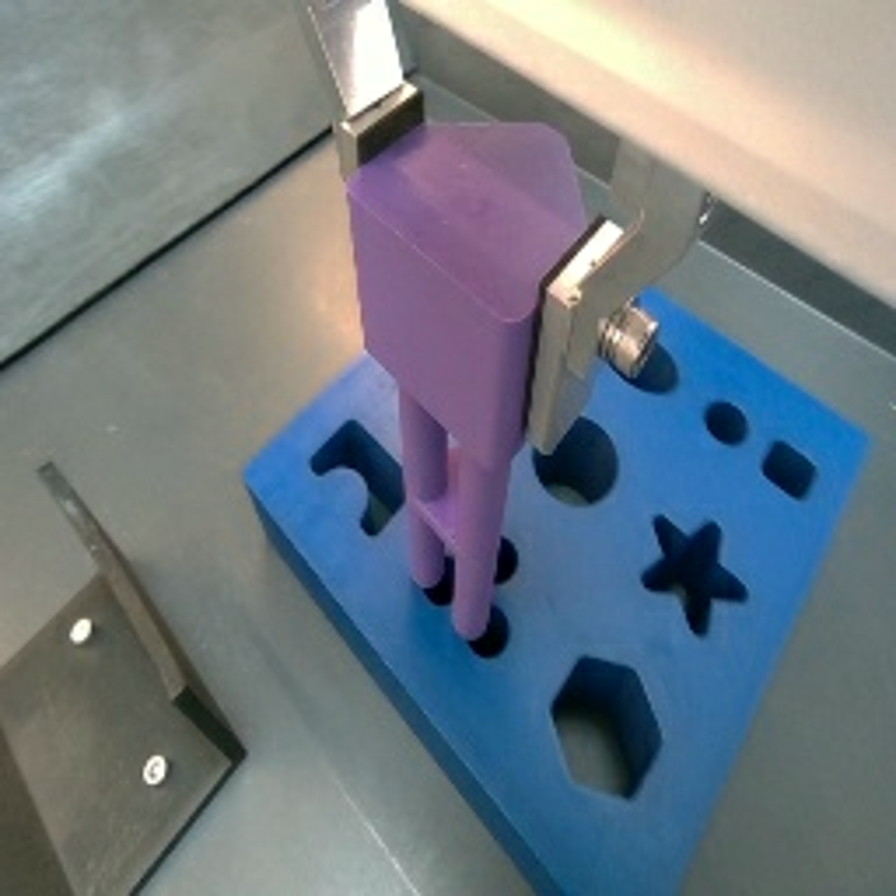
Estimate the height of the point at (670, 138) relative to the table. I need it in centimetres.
It's 23.7 cm up.
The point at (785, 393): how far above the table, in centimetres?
It's 5.0 cm up.
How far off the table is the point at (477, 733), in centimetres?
Its height is 5.1 cm.
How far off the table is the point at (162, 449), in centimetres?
Its height is 0.0 cm.
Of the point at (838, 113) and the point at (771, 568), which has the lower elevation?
It's the point at (771, 568).
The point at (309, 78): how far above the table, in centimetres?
It's 3.0 cm up.
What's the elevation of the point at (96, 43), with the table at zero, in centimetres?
Its height is 9.0 cm.
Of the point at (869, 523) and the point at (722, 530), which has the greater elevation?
The point at (722, 530) is higher.
